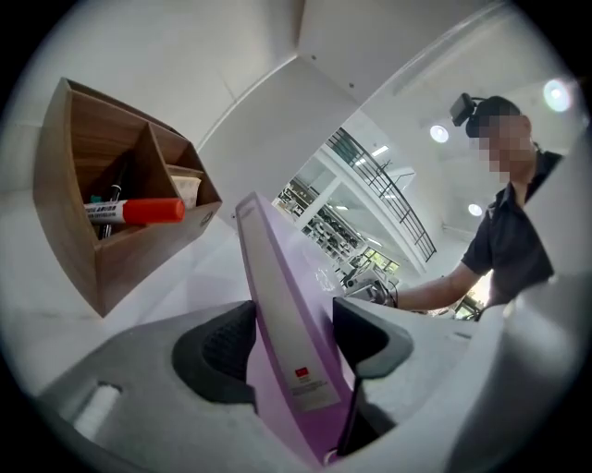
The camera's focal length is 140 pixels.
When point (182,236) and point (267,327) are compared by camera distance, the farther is point (182,236).
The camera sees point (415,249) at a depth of 389.4 cm.
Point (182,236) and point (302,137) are 33.4 cm apart.
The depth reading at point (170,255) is 13.0 cm.
